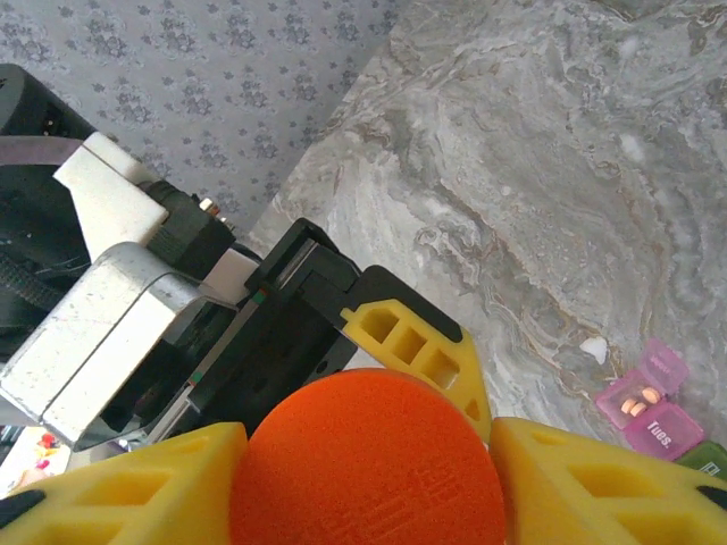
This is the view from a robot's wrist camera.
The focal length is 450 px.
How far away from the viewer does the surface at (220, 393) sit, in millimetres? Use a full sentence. From the lens, the surface at (220, 393) is about 153 millimetres away.
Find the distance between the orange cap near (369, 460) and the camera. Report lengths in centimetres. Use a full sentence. Seen from the camera, the orange cap near (369, 460) lies at a depth of 7.8 centimetres.
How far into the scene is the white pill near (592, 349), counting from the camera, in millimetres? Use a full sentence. The white pill near (592, 349) is at a depth of 351 millimetres.
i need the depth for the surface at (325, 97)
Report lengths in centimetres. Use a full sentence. From the lens, the surface at (325, 97) is about 74.8 centimetres away.
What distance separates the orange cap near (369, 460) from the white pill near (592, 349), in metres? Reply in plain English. Straight-line distance, the orange cap near (369, 460) to the white pill near (592, 349): 0.329 metres.
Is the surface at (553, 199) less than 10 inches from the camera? no
